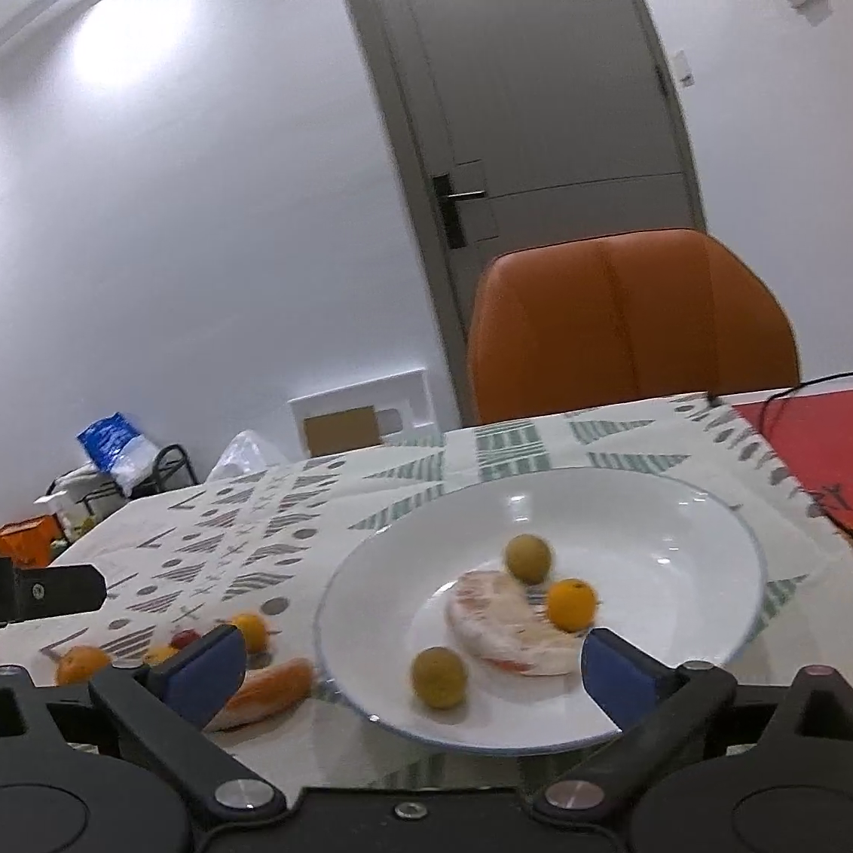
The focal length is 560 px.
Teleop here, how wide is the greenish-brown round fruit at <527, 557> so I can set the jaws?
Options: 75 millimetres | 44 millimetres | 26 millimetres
26 millimetres
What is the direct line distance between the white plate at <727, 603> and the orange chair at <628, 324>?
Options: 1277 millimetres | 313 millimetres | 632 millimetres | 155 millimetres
632 millimetres
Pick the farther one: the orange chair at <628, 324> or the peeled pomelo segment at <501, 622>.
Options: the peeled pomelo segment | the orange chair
the orange chair
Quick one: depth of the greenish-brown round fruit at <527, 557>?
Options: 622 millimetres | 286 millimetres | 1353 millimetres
286 millimetres
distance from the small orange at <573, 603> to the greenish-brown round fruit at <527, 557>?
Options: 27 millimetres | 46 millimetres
46 millimetres
